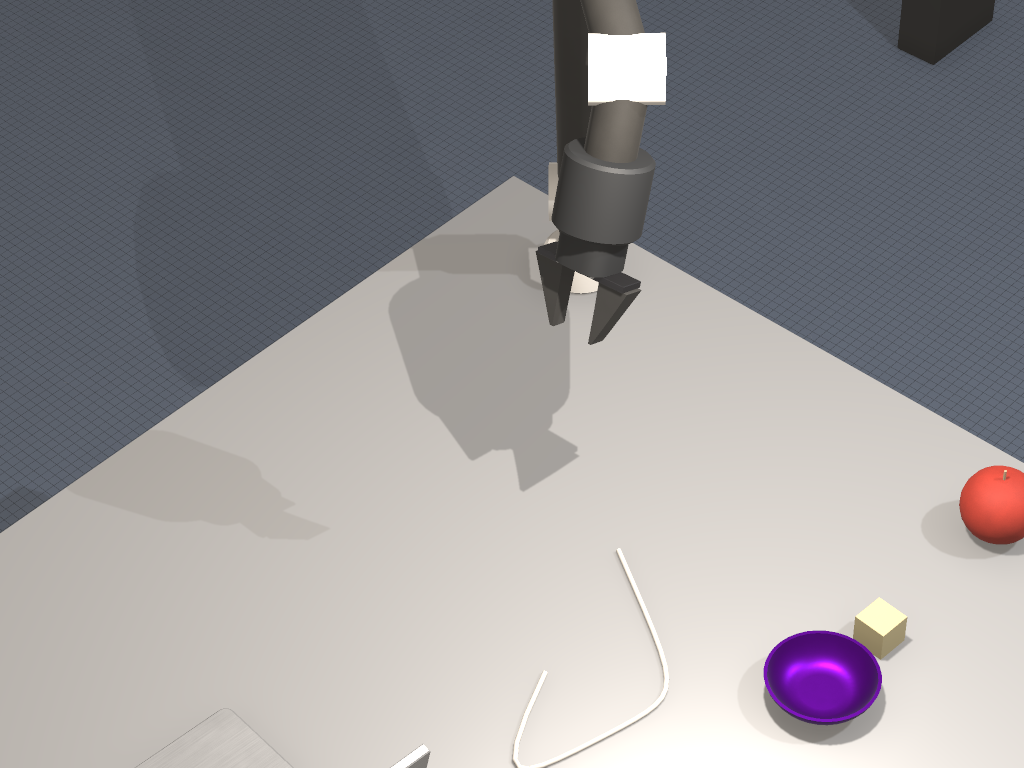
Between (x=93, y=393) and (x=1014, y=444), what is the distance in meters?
1.25

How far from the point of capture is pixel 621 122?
6.167ft

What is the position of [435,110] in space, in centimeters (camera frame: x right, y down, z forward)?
(-12.0, -42.8, 378.9)

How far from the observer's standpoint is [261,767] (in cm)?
194.6

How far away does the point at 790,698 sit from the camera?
199.1 cm

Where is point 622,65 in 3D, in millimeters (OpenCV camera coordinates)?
(85, -244, 1856)

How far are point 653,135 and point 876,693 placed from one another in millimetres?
1873

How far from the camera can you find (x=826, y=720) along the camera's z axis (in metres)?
1.95

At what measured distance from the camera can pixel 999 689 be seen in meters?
2.00

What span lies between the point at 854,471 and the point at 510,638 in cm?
36.3

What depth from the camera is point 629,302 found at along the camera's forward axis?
1.94 metres

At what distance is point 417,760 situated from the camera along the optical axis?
1709 mm

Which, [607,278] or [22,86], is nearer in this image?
[607,278]

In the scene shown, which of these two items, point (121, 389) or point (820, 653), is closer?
point (820, 653)

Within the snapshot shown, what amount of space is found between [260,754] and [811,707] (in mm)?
451

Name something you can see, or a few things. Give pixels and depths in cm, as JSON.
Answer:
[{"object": "bowl", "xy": [822, 677], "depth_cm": 200.7}]

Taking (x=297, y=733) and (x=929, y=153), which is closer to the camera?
(x=297, y=733)

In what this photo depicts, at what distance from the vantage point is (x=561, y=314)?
1.99 meters
